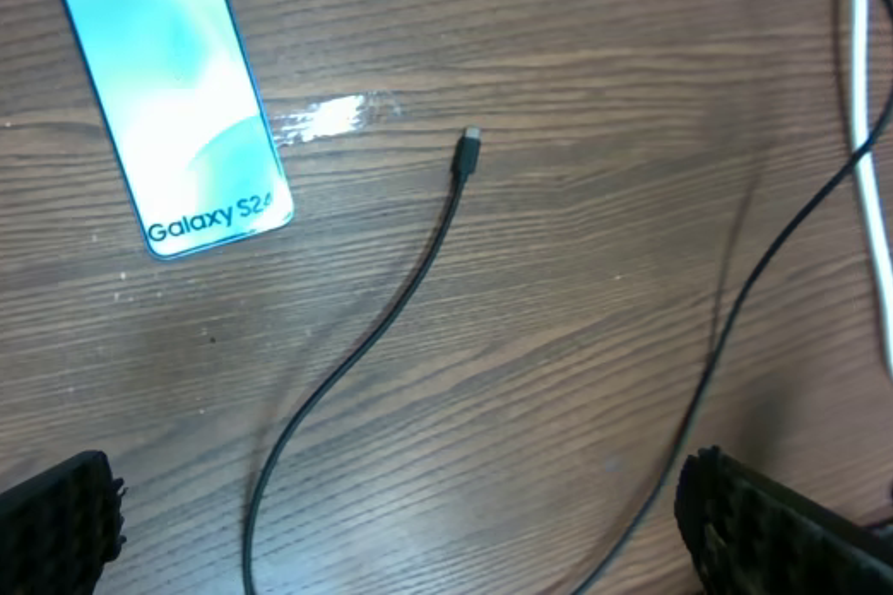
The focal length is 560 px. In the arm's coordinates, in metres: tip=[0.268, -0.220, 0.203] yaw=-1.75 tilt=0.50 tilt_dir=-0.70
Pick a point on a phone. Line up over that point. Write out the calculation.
Phone: at (156, 29)
Where the gripper would land: (280, 340)
Gap right in the image ≈ -0.062 m
Gap up in the image ≈ 0.152 m
Image right, in the arm's axes = (cos(yaw), sin(yaw)) = (cos(-1.75), sin(-1.75)) = (-0.178, -0.984)
Image up, in the arm's axes = (-sin(yaw), cos(yaw)) = (0.984, -0.178)
Move = gap right × image right + gap up × image up = -0.062 × (-0.178, -0.984) + 0.152 × (0.984, -0.178) = (0.161, 0.034) m
Target = tip + move = (0.268, -0.220) + (0.161, 0.034) = (0.429, -0.186) m
Length of the move = √(0.161² + 0.034²) = 0.165 m
Lined up already (within 0.02 m)? 0.165 ≥ 0.02, so no
